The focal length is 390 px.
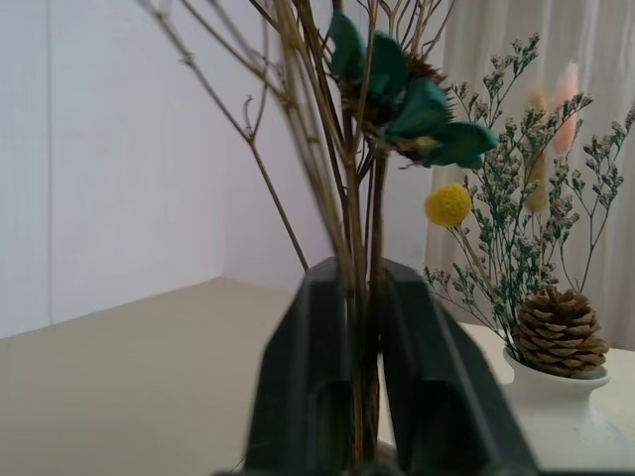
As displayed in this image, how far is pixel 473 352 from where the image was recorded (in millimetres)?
70

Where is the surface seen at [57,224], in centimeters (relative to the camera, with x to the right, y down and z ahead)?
(-36.8, -2.2, 54.0)

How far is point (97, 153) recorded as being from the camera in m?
0.585

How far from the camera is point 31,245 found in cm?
51.1

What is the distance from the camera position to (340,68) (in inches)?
3.68

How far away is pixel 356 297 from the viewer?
88 mm

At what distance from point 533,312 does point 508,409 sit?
0.451ft

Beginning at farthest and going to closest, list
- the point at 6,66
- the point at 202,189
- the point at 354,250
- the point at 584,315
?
the point at 202,189, the point at 6,66, the point at 584,315, the point at 354,250

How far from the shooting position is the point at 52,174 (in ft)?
1.723

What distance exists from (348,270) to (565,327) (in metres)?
0.143

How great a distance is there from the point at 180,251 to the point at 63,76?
0.364 m

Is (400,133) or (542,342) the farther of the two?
(542,342)

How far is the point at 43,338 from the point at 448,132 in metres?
0.592

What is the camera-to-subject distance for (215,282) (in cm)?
88.0

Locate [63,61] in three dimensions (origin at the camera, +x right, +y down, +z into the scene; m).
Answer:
(-0.346, -0.243, 0.520)

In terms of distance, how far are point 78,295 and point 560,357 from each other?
62.5 cm

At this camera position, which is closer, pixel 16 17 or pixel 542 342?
pixel 542 342

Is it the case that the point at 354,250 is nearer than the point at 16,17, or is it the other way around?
the point at 354,250

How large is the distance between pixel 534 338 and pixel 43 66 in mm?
619

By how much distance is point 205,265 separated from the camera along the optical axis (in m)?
0.858

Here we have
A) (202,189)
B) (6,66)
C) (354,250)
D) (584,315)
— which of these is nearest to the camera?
(354,250)

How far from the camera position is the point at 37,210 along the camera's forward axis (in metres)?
0.513

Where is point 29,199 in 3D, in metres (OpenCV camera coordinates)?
(-0.378, -0.053, 0.501)
